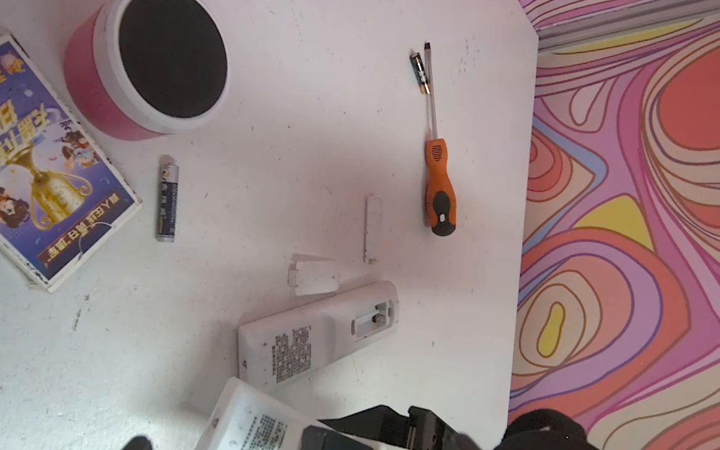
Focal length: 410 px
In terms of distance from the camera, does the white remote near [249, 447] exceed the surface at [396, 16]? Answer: no
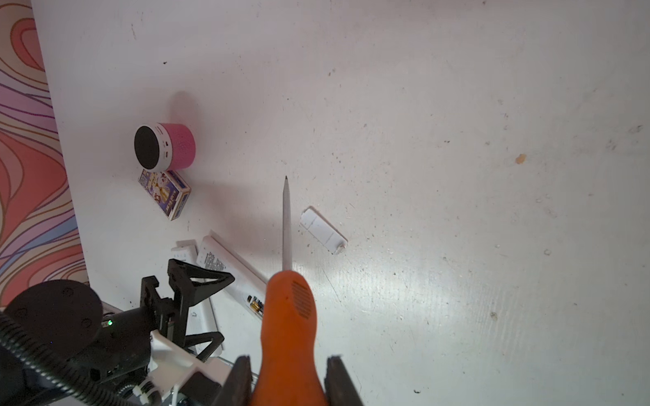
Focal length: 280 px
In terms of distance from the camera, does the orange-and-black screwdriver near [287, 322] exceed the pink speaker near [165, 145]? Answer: no
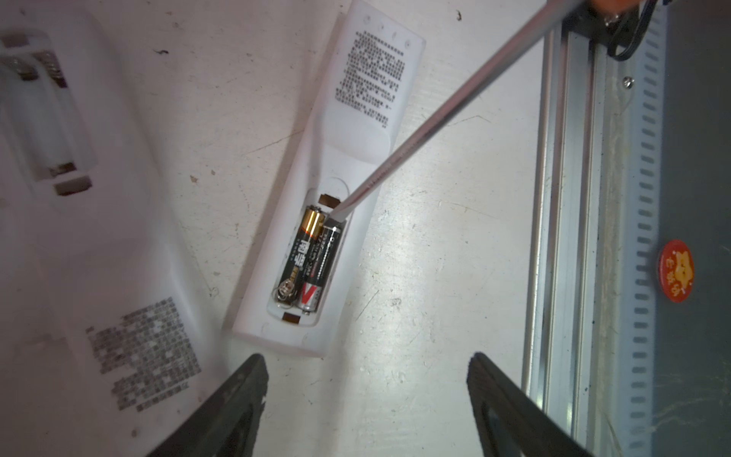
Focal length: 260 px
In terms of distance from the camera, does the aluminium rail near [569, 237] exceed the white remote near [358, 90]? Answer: yes
